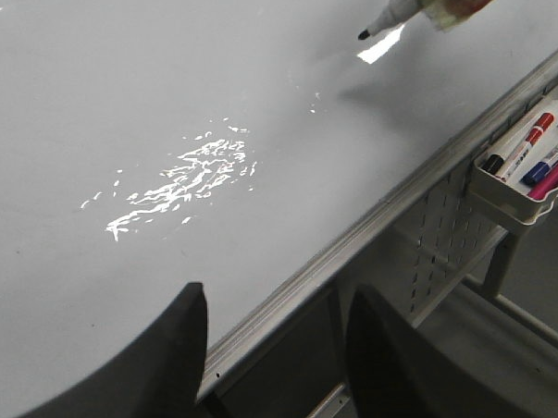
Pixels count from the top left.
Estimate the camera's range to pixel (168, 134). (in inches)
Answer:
Roughly 10.5 in
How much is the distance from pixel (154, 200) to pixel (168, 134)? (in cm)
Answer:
Roughly 4.0 cm
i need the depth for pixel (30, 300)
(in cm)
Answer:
Roughly 24.1 cm
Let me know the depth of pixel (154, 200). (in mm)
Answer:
Roughly 265 mm
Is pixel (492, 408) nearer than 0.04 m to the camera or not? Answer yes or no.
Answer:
No
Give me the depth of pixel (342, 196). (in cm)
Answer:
Roughly 30.5 cm
